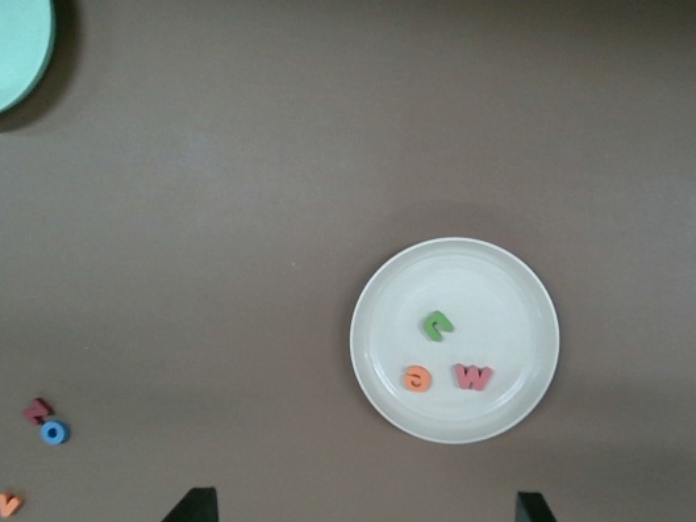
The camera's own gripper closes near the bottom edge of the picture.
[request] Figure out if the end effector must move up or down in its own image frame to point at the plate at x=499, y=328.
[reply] Up.
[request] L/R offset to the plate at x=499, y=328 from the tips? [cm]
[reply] Right: 10.6 cm.
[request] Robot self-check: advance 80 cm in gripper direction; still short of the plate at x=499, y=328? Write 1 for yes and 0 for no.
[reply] 0
